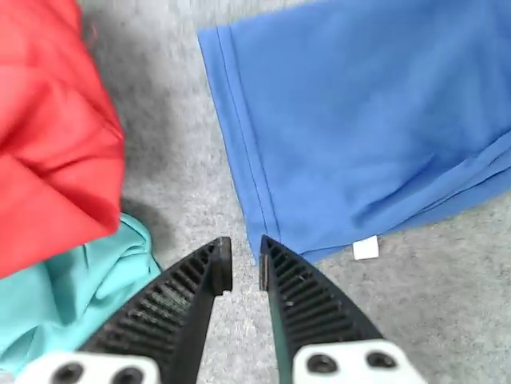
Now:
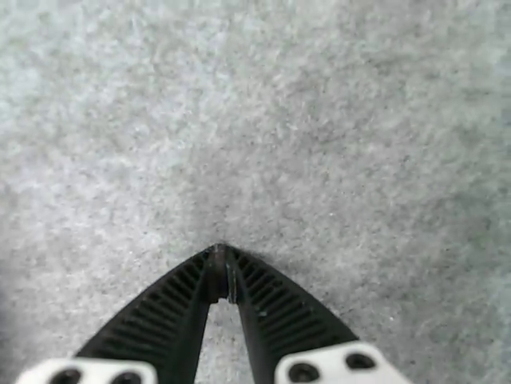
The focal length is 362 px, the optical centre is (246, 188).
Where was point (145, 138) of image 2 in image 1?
[257, 21]
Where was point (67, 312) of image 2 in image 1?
[205, 122]
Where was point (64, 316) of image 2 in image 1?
[203, 124]
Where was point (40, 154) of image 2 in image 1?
[203, 28]
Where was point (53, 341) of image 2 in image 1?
[195, 140]
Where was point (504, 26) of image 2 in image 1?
out of view
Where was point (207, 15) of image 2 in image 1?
out of view
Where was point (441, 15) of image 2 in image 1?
out of view
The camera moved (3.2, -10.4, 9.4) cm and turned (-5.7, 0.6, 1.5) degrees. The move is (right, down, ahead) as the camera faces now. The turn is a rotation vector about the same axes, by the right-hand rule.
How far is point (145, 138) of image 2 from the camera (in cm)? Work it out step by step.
Match in image 1: (257, 21)
Lens distortion: small
Without the rotation = (257, 21) rotated by (5.7, -0.6, -1.5) degrees = (249, -25)
Shift in y = -25 - 138 = -163 px
Pixels from centre = -25 - 188 = -213 px
Depth = (focal length × move down - pixels from centre × move ahead) / shift = (362 × (-10.4) - (-213) × 9.4) / (-163) = (-3764.8 - (-2002.2)) / (-163) = -1762.6 / (-163) = 10.8 cm
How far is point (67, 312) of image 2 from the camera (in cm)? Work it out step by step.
Match in image 1: (205, 122)
Lens distortion: small
Without the rotation = (205, 122) rotated by (5.7, -0.6, -1.5) degrees = (198, 85)
Shift in y = 85 - 312 = -227 px
Pixels from centre = 85 - 188 = -103 px
Depth = (focal length × move down - pixels from centre × move ahead) / shift = (362 × (-10.4) - (-103) × 9.4) / (-227) = (-3764.8 - (-968.2)) / (-227) = -2796.6 / (-227) = 12.3 cm
